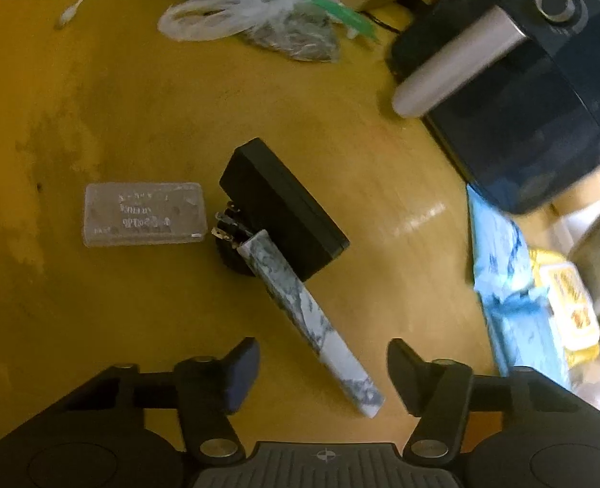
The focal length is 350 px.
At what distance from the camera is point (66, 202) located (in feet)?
0.536

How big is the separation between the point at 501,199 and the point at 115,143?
342 mm

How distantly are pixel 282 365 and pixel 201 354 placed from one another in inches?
1.73

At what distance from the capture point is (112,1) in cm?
23.3

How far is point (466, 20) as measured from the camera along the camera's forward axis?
0.868 ft

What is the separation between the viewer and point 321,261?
163mm

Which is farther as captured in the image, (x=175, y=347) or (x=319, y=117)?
(x=319, y=117)

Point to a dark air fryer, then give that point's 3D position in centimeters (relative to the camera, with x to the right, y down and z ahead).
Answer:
(570,79), at (22.2, -14.3, 21.4)

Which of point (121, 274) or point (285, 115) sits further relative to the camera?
point (285, 115)

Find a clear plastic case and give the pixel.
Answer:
(144, 214)

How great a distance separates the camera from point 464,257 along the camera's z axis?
291 mm

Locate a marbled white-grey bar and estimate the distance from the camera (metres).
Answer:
[311,314], 0.173 metres

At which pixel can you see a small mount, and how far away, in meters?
(282, 208), 0.161 meters

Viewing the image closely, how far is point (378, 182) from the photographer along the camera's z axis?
0.277 metres

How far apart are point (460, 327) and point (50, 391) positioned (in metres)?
0.273

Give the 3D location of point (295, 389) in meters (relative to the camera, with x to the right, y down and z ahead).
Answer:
(-0.003, 0.077, 0.180)

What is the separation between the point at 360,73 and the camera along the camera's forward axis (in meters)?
0.339

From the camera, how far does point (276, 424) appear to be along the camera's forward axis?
167 mm

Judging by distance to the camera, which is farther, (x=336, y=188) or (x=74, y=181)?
(x=336, y=188)

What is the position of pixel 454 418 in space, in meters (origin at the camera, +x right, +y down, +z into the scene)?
(0.032, 0.037, 0.064)

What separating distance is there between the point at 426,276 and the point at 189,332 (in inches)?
6.95
